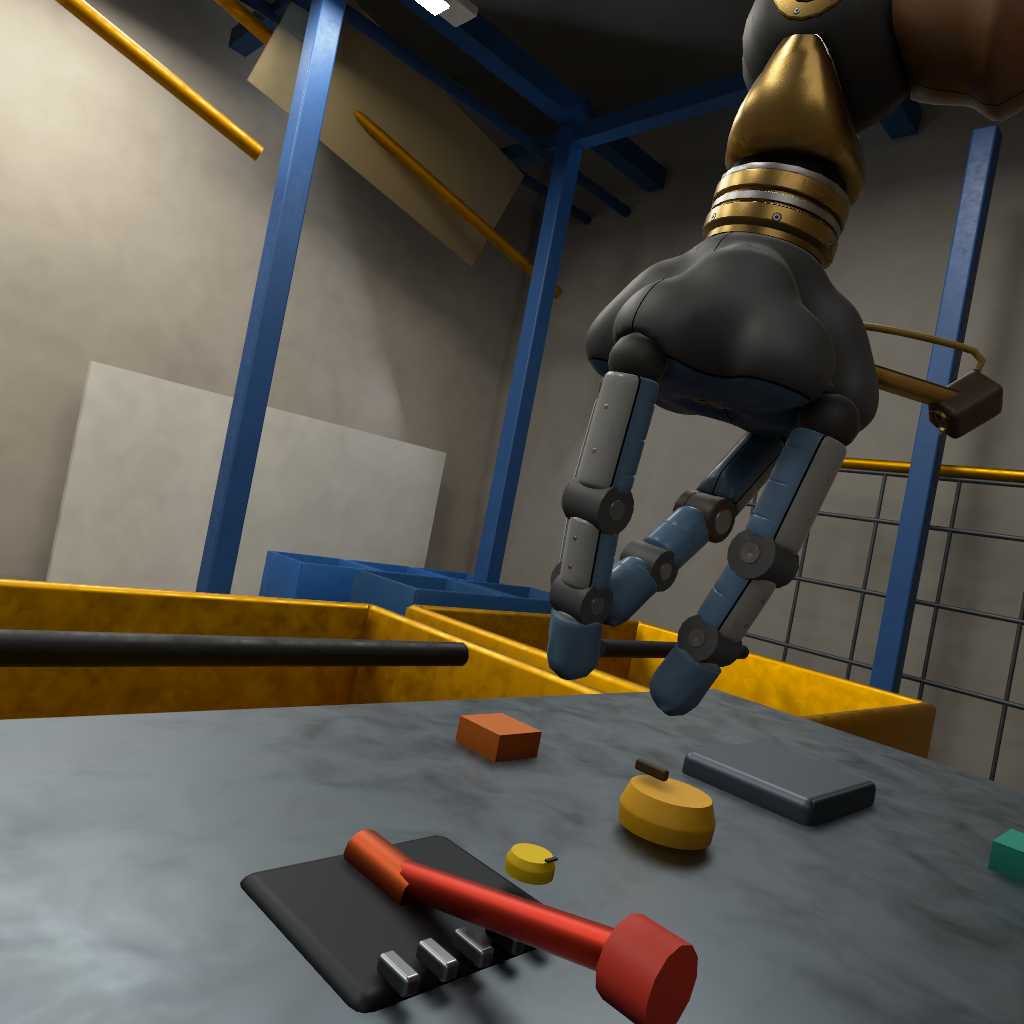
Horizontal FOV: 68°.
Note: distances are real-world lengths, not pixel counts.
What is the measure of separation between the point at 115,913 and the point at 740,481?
1.096 ft

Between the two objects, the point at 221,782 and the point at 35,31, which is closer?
the point at 221,782

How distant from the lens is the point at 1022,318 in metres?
4.81

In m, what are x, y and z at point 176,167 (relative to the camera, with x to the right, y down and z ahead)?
(-2.514, -2.581, 5.647)

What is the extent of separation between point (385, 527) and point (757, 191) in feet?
22.41

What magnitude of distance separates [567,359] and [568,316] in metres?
0.46

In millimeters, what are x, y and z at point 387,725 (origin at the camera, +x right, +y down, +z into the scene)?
(-107, 184, 648)

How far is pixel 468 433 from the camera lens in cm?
794.5

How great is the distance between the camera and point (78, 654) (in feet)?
4.05

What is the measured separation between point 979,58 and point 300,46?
593.0 centimetres

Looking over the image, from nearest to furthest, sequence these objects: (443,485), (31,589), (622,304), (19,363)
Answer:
(622,304) < (31,589) < (19,363) < (443,485)

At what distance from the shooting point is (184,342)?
5844mm

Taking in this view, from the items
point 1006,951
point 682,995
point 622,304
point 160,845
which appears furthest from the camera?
point 1006,951

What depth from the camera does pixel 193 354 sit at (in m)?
5.90

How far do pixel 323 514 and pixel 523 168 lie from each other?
4327 mm

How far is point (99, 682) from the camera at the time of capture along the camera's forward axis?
1.96 m

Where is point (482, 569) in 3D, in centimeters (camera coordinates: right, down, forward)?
(-23.9, 46.6, 611.4)

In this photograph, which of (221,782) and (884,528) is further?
(884,528)

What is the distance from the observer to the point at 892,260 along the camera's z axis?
5433mm

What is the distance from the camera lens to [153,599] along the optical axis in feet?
6.65

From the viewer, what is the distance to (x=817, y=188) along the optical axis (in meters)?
0.32

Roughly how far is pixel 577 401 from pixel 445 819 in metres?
7.05
